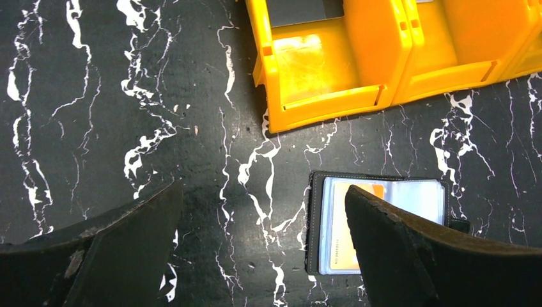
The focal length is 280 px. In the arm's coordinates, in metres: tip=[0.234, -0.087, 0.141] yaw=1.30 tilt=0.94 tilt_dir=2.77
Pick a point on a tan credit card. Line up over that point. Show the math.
Tan credit card: pixel (343, 252)
Where the gripper would land: (245, 181)
Offset right in the image ≈ 0.097 m
Offset up in the image ≈ -0.070 m
Image right, in the arm's axes = (cos(yaw), sin(yaw)) = (cos(1.30), sin(1.30)) = (0.267, 0.964)
Image up, in the arm's axes = (-sin(yaw), cos(yaw)) = (-0.964, 0.267)
Move = offset right × image right + offset up × image up = 0.097 × (0.267, 0.964) + (-0.070) × (-0.964, 0.267) = (0.093, 0.075) m
Target = tip + move = (0.234, -0.087) + (0.093, 0.075) = (0.327, -0.012) m
Length of the move = √(0.093² + 0.075²) = 0.119 m
Lined up already (within 0.02 m)? 0.119 ≥ 0.02, so no
